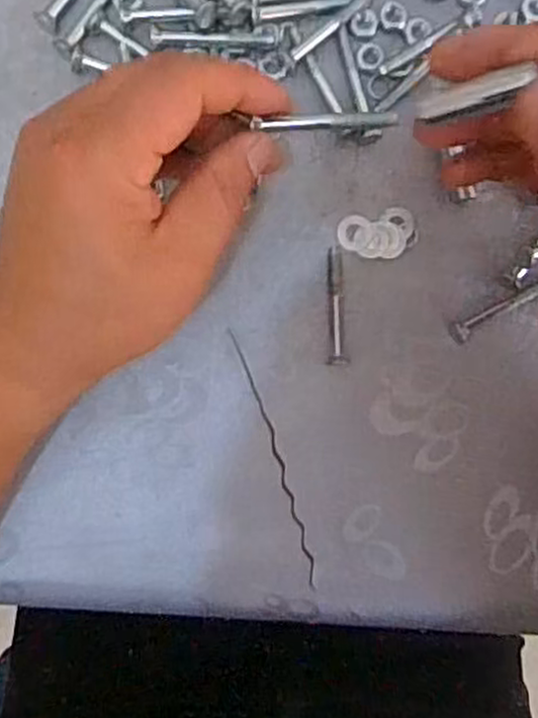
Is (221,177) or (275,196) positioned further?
(275,196)

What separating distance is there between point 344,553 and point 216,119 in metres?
0.205

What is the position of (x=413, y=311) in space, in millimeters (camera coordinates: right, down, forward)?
(69, -23, 356)

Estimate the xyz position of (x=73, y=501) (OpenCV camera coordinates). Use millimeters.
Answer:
(-92, 67, 344)

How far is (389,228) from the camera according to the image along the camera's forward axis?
354mm

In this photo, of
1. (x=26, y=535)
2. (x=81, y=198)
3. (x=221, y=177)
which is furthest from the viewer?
(x=26, y=535)

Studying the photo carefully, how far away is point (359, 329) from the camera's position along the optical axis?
0.355m

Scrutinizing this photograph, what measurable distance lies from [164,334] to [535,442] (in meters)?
0.193

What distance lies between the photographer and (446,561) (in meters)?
0.356

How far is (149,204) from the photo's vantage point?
242mm

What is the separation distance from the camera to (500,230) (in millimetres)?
358

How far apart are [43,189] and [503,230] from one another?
220 millimetres

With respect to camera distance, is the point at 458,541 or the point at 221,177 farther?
the point at 458,541

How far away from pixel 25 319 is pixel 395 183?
0.633 ft

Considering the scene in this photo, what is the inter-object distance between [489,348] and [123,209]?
0.198 meters

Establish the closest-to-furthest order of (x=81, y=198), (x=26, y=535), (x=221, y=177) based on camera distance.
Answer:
(x=81, y=198) < (x=221, y=177) < (x=26, y=535)

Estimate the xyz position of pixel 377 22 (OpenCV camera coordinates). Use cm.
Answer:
(5.1, -15.7, 35.4)

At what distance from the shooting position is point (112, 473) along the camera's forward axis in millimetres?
346

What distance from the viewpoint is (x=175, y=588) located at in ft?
1.143

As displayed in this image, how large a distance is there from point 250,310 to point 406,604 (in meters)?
0.162

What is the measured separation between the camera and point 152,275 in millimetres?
255

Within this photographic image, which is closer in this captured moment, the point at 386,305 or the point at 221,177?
the point at 221,177

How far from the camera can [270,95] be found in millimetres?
262
